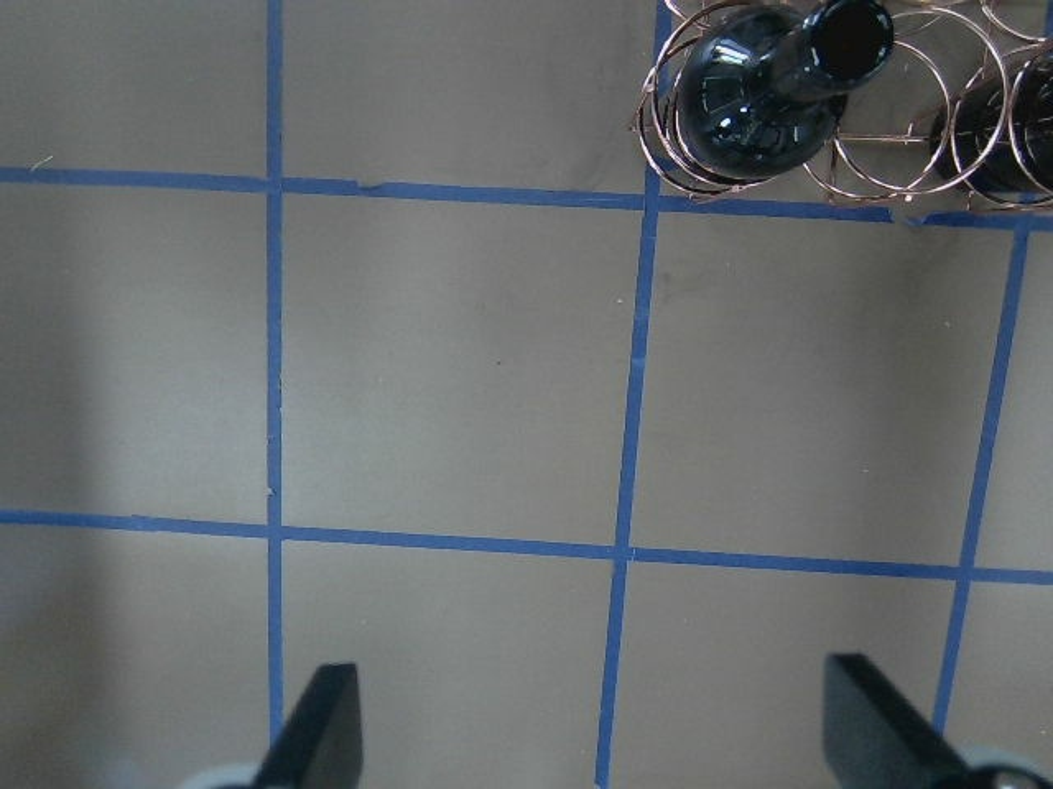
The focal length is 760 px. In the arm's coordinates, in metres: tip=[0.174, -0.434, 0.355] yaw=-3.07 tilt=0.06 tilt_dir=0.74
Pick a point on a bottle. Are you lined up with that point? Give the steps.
Bottle: pixel (765, 81)
Going straight down, the gripper lands at: (572, 412)
Offset right in the image ≈ 0.071 m
Offset up in the image ≈ 0.156 m
Image right, in the arm's axes = (cos(yaw), sin(yaw)) = (cos(-3.07), sin(-3.07)) = (-0.997, -0.072)
Image up, in the arm's axes = (-sin(yaw), cos(yaw)) = (0.072, -0.997)
Move = offset right · image right + offset up · image up = 0.071 · (-0.997, -0.072) + 0.156 · (0.072, -0.997) = (-0.060, -0.161) m
Goal = tip + move = (0.174, -0.434) + (-0.060, -0.161) = (0.114, -0.595) m
Distance to move = √((-0.060)² + (-0.161)²) = 0.172 m
Lined up (within 0.02 m)? 0.172 ≥ 0.02, so no
